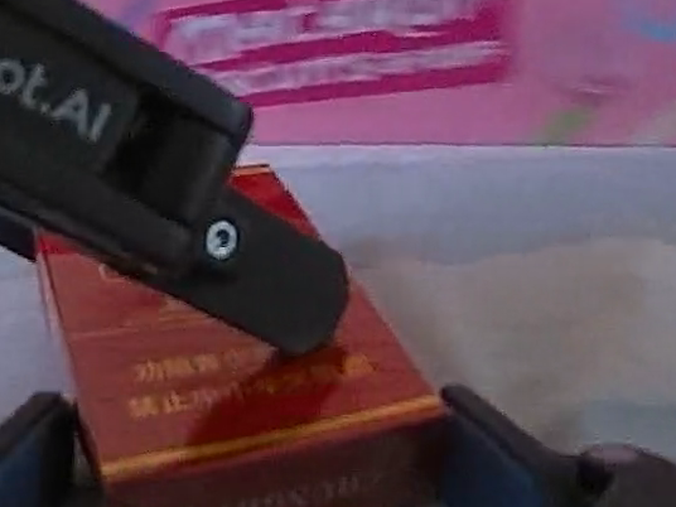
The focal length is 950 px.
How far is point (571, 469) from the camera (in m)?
0.101
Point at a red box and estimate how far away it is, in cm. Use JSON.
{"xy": [215, 443], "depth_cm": 11.7}
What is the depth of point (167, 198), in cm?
10.4
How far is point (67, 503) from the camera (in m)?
0.128
